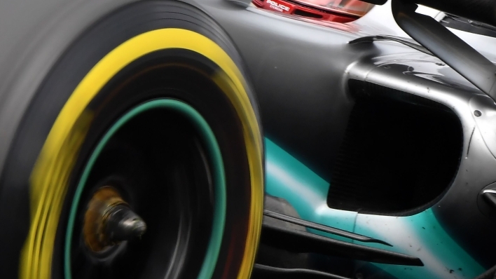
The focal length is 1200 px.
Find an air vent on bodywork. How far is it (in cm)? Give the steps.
Pixel: (395, 153)
Opposite edges: (346, 209), (437, 102)
Size in the image = √((437 − 346)² + (209 − 102)²) = 140 px
Real size ≈ 21.1 cm
Depth = focal length × real size / size in the image = 1200 × 21.1 / 140 = 180.9 cm
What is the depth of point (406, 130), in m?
1.829
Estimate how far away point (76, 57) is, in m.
1.313
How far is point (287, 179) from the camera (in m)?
1.817
